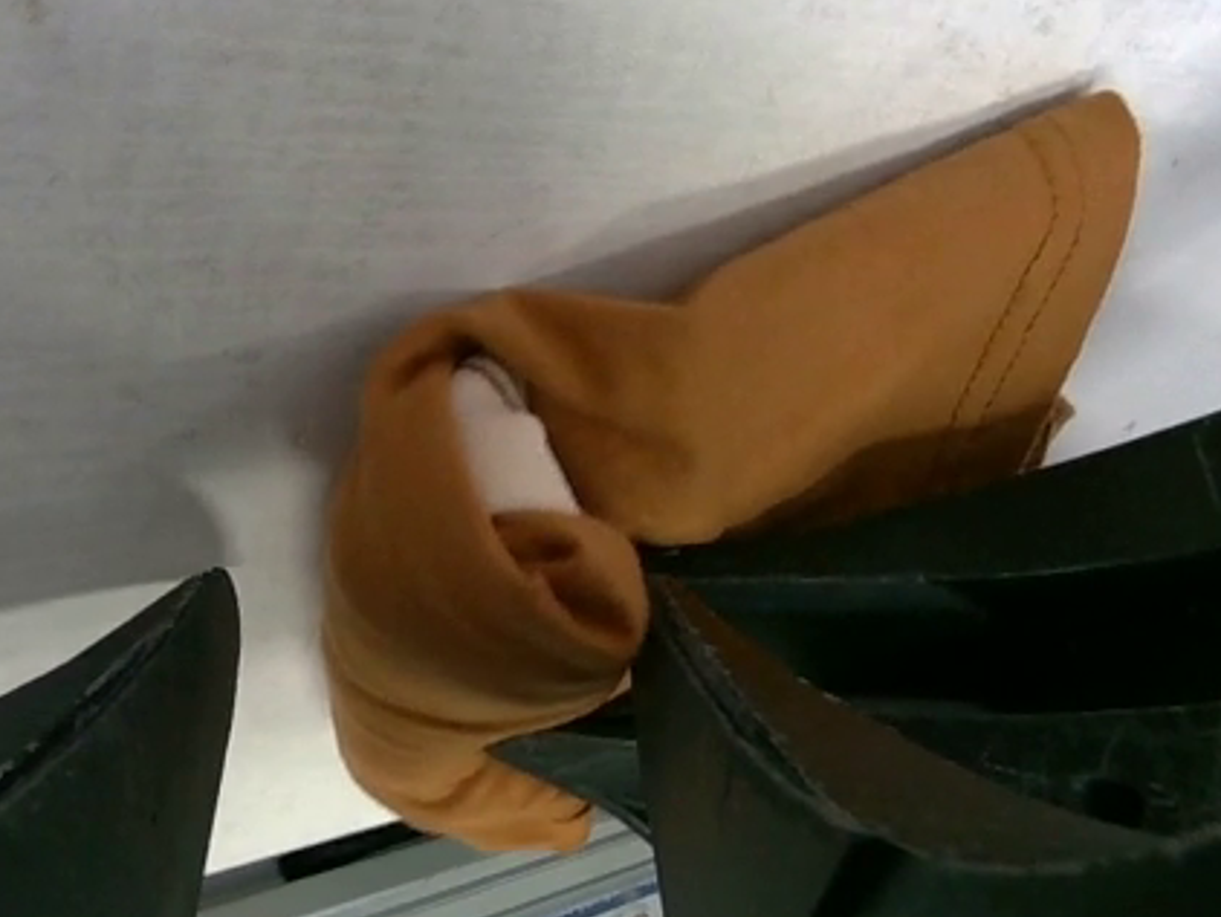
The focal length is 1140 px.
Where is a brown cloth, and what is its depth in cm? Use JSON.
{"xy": [875, 363], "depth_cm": 16.1}
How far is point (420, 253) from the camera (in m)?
0.132
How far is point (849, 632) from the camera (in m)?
0.170
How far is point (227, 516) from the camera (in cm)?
15.0
